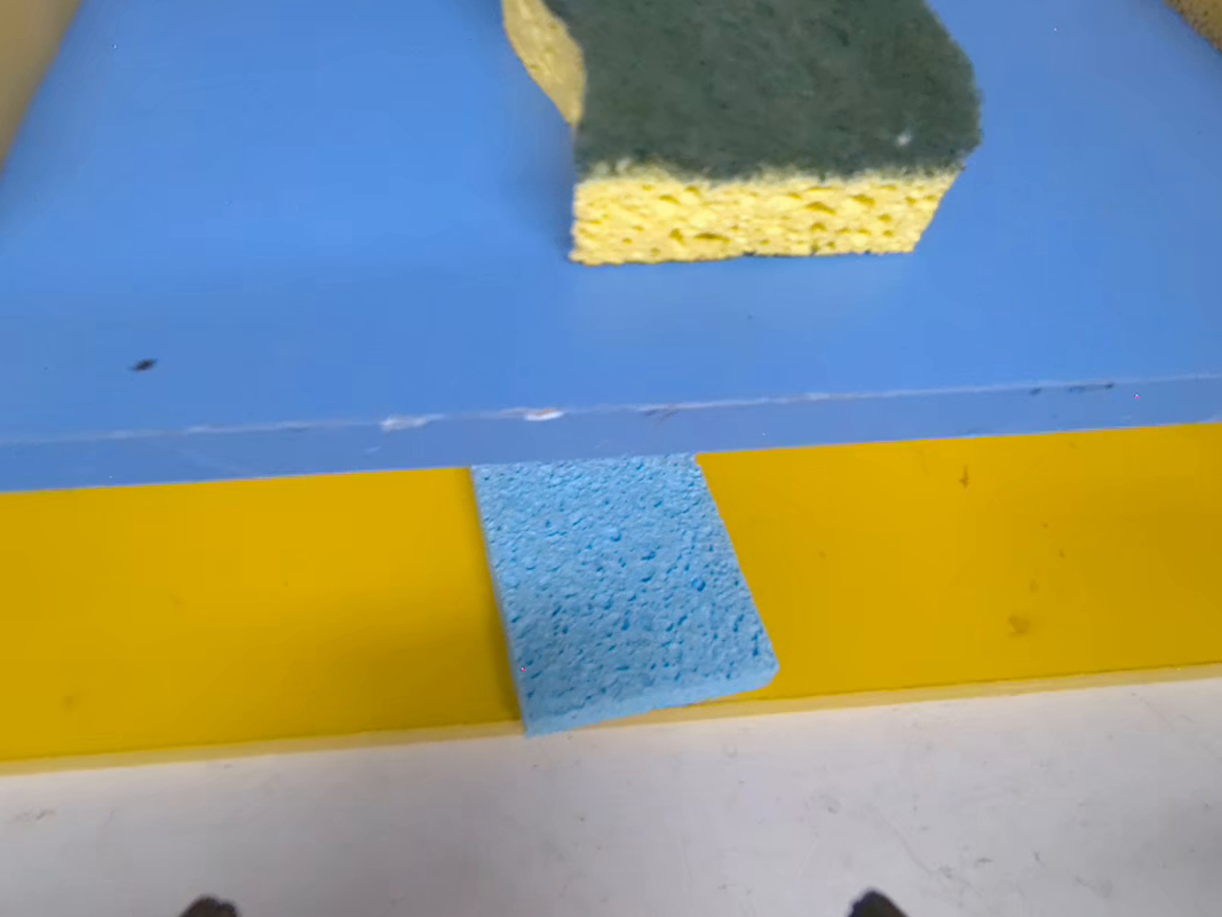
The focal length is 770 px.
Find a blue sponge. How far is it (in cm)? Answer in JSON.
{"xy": [623, 592], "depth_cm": 23.4}
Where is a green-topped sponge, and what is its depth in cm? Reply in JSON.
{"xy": [753, 71], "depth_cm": 12.9}
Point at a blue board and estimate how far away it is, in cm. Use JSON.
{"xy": [279, 210], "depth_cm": 14.3}
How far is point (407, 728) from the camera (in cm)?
22.6
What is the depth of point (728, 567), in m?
0.239
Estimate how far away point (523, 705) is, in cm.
21.4
